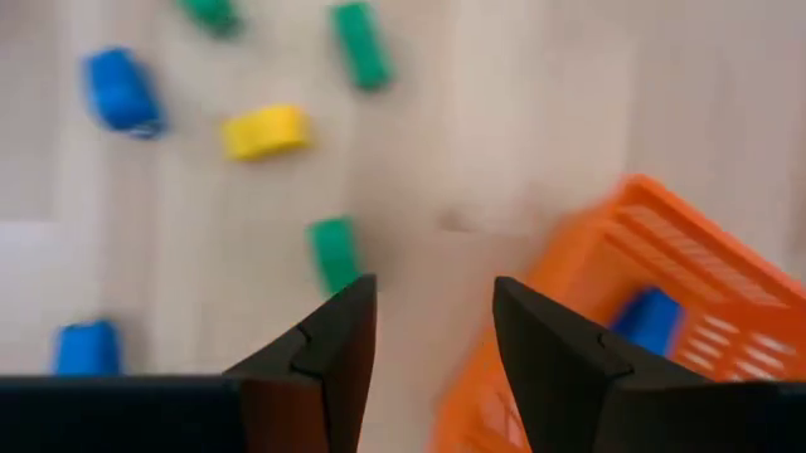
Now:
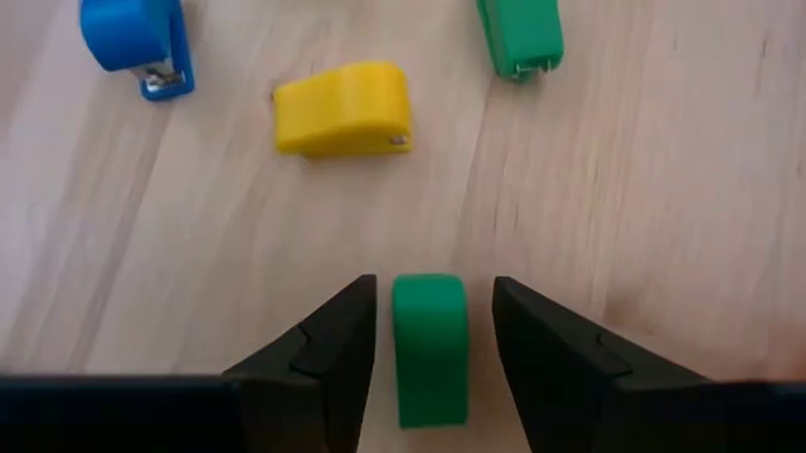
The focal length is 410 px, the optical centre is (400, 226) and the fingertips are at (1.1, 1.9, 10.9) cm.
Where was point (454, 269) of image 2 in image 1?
[346, 209]
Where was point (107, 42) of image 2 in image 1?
[116, 115]
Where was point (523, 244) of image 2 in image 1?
[387, 187]
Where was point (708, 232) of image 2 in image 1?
[494, 163]
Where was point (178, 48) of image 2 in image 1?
[152, 104]
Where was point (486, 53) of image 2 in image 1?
[348, 70]
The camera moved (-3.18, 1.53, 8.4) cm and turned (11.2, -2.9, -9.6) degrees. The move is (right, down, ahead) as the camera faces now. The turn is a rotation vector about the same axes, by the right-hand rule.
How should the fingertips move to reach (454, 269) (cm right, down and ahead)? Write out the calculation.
In image 1: (346, 209)
Lens distortion: small
Without the rotation = (346, 209) rotated by (-11.2, 2.9, 9.6) degrees = (363, 282)
Shift in x = 363 − 454 = -91 px
Pixels from centre = 363 − 400 = -37 px
Depth = (focal length × move right − pixels from centre × move ahead) / shift = (410 × (-3.18) − (-37) × 8.4) / (-91) = (-1303.8 − (-310.8)) / (-91) = -993 / (-91) = 10.9 cm
Right of the camera = (x − centre x) × depth / focal length = (454 − 400) × 10.9 / 410 = 1.4 cm
Down from the camera = (y − centre y) × depth / focal length = (269 − 226) × 10.9 / 410 = 1.1 cm
Offset = (right, down, depth) − fingertips = (1.4, 1.1, 10.9) − (1.1, 1.9, 10.9) = (0.3, -0.8, 0.0) cm
Between the fingers? yes
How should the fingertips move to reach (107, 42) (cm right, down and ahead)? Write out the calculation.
In image 1: (116, 115)
Lens distortion: small
Without the rotation = (116, 115) rotated by (-11.2, 2.9, 9.6) degrees = (171, 159)
Shift in y = 159 − 42 = 117 px
Pixels from centre = 159 − 226 = -67 px
Depth = (focal length × move down − pixels from centre × move ahead) / shift = (410 × 1.53 − (-67) × 8.4) / 117 = (627.3 − (-562.8)) / 117 = 1190.1 / 117 = 10.2 cm
Right of the camera = (x − centre x) × depth / focal length = (107 − 400) × 10.2 / 410 = -7.3 cm
Down from the camera = (y − centre y) × depth / focal length = (42 − 226) × 10.2 / 410 = -4.6 cm
Offset = (right, down, depth) − fingertips = (-7.3, -4.6, 10.2) − (1.1, 1.9, 10.9) = (-8.4, -6.5, -0.7) cm
Between the fingers? no
